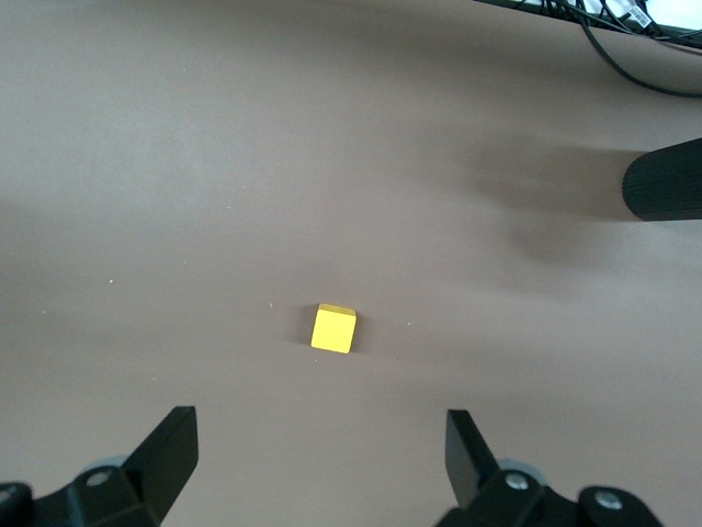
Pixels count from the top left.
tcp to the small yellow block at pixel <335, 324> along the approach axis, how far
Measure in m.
about 0.371 metres
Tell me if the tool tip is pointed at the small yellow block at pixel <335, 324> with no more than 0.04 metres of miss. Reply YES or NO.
NO
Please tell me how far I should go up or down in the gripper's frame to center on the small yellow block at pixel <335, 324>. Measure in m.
down 0.058 metres
